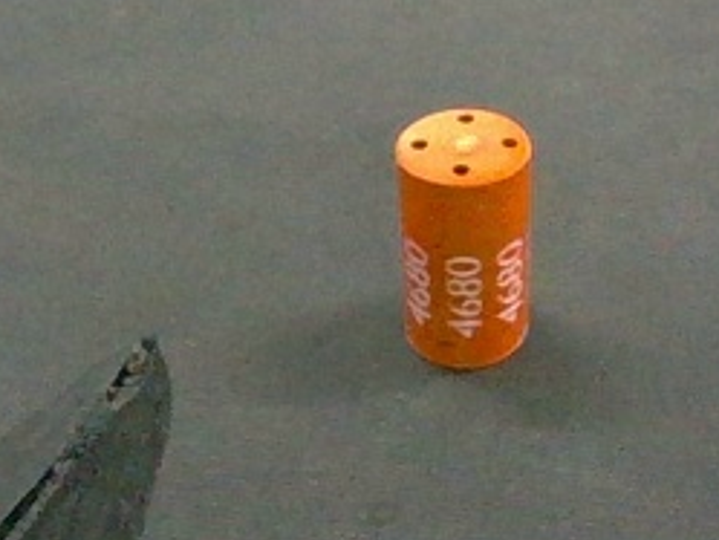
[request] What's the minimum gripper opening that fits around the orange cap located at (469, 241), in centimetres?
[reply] 4.3
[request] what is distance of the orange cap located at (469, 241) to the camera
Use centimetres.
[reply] 37.3
